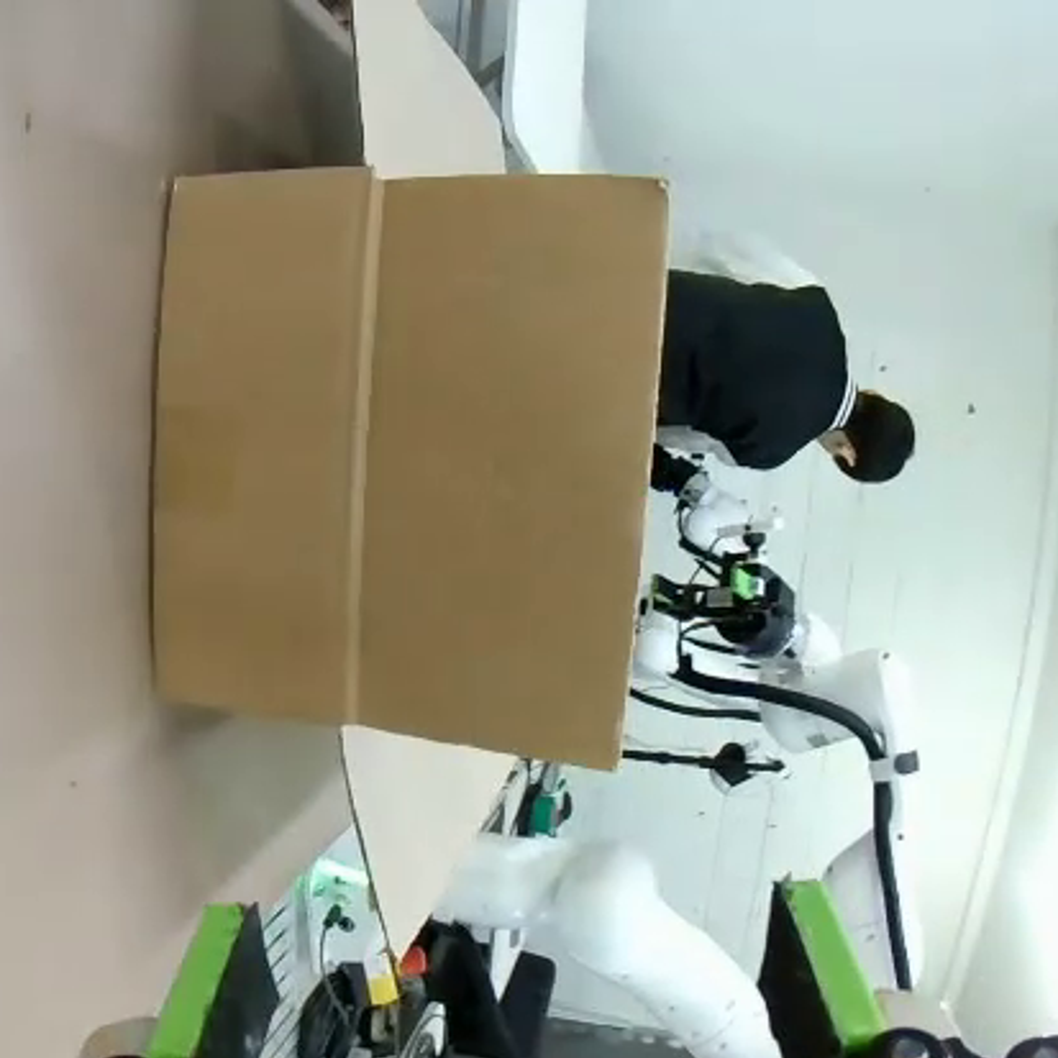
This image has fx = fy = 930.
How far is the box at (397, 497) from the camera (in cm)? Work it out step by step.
Actual span ≈ 23.8 cm
Endpoints: (380, 729), (422, 180)
Span in the image = √((422 - 380)² + (729 - 180)²) = 551 px
Depth = focal length × actual span / span in the image = 930 × 23.8 / 551 = 40.2 cm
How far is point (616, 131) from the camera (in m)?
2.726
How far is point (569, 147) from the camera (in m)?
1.385
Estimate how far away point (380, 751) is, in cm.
46.3
